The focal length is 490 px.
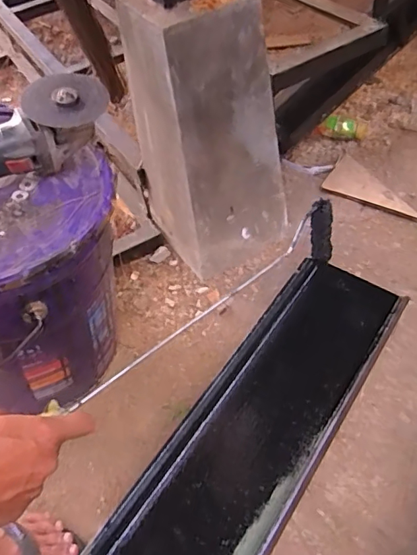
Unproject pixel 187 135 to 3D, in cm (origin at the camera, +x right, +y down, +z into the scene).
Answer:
(-3.2, -22.2, 74.9)

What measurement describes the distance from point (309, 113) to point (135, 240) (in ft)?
1.69

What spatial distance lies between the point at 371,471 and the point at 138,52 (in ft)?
2.31

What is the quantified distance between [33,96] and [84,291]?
23.2 centimetres

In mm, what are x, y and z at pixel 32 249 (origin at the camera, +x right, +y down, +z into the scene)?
(-189, -32, 535)

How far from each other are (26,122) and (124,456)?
1.619ft

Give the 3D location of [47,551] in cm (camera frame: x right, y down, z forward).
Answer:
(-20.1, 34.1, 64.8)

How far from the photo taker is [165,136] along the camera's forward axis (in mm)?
782

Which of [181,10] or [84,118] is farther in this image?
[181,10]

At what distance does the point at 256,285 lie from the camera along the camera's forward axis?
3.040 ft

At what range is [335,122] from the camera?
1164 mm

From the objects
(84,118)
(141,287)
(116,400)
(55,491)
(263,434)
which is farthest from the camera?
(141,287)

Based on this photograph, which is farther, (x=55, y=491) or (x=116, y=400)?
(x=116, y=400)

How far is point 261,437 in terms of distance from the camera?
0.61m

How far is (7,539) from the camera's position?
2.149 feet

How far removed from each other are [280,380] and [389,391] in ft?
0.76

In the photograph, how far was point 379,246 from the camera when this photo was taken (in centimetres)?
97.7

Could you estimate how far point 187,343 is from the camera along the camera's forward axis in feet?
2.83

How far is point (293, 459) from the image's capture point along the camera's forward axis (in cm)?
58.9

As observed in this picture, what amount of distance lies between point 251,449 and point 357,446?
0.713 feet

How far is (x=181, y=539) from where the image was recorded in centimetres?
55.0

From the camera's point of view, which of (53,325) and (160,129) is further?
(160,129)

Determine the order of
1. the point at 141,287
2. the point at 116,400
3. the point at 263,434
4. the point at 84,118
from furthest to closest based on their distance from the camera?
the point at 141,287
the point at 116,400
the point at 263,434
the point at 84,118
